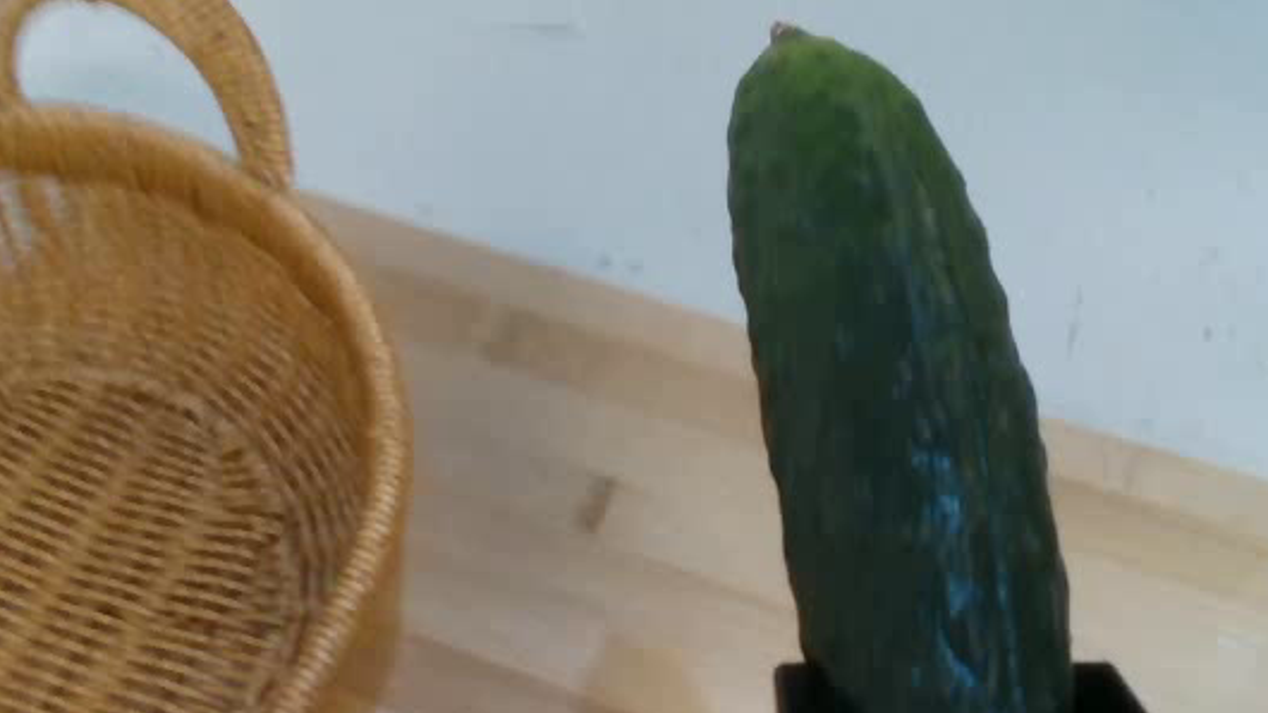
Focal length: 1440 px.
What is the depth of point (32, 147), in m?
0.435
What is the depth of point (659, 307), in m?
0.478
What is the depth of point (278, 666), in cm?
40.9
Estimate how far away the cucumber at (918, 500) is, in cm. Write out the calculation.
True size ~ 3.1 cm
Edge pixels: (784, 524), (1043, 478)
Size in pixels = sqrt((1043 - 784)**2 + (524 - 478)**2) = 263 px
Depth = focal length * true size / size in pixels = 1440 * 3.1 / 263 = 17.0 cm
